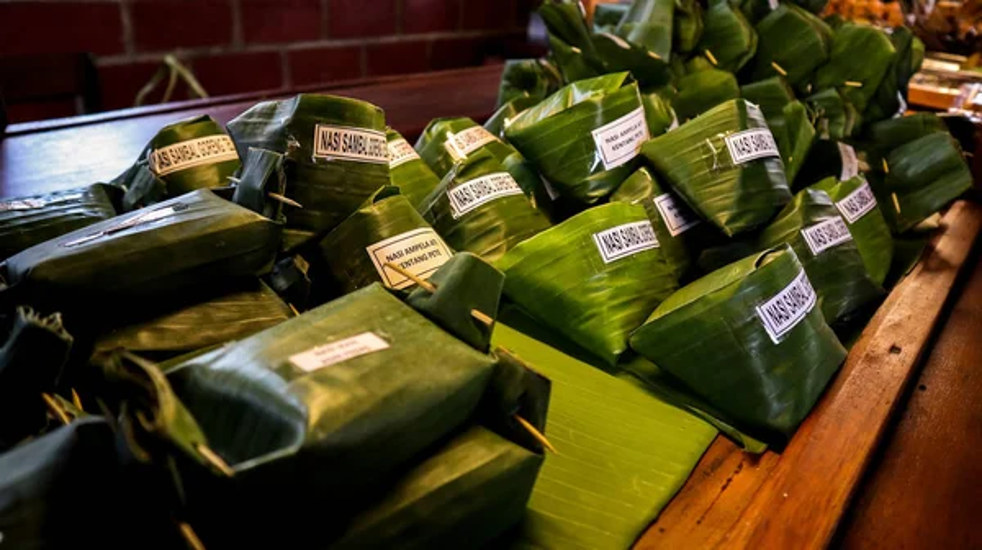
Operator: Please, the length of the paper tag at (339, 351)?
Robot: 1.6 inches
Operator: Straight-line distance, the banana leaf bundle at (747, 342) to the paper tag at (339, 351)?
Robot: 10.2 inches
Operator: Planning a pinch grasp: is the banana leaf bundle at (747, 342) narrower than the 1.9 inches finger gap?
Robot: no
